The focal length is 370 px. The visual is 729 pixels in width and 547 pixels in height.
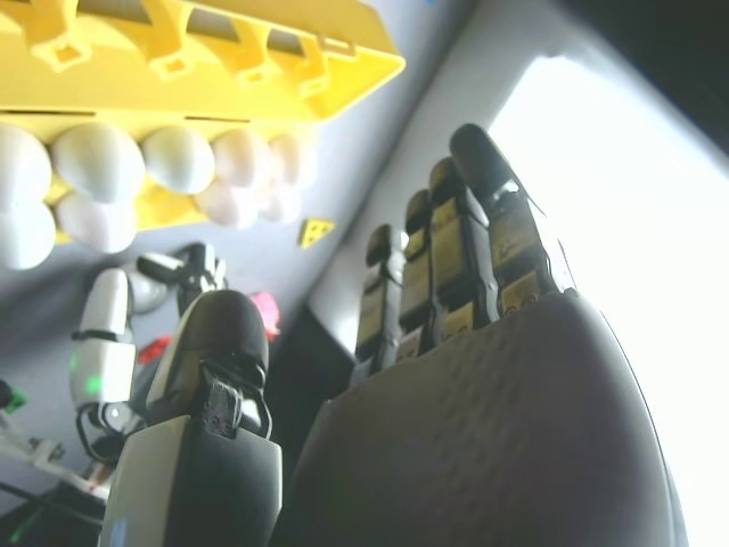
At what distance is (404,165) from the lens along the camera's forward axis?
437 millimetres

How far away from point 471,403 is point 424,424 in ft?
0.033

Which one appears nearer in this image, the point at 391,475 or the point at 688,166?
the point at 391,475

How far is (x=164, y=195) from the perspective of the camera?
0.842 feet

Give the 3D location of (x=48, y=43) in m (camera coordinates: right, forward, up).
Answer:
(-0.119, 0.125, 0.084)

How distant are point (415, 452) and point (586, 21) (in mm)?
377

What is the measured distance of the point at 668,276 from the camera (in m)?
0.343

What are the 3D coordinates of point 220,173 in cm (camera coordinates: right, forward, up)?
(-11.0, 24.4, 7.3)

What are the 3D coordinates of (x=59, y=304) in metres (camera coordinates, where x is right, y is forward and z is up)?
(-0.259, 0.288, -0.017)

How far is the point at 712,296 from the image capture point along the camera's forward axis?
0.331 meters

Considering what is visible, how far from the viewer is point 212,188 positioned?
25.8 cm

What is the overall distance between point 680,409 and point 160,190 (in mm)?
519

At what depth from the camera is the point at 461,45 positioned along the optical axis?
1.184 feet

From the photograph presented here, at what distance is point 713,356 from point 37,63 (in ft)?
1.740

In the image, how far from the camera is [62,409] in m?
0.398

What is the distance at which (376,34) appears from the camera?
20.4 cm

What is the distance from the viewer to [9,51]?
145 mm

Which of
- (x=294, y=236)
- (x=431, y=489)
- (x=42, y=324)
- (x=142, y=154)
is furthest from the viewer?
(x=294, y=236)

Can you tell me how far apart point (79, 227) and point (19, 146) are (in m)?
0.055

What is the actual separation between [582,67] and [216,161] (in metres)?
0.305

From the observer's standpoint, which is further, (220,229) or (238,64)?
(220,229)

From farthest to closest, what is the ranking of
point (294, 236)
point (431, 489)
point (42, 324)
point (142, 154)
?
point (294, 236), point (42, 324), point (142, 154), point (431, 489)

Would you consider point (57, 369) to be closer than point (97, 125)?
No
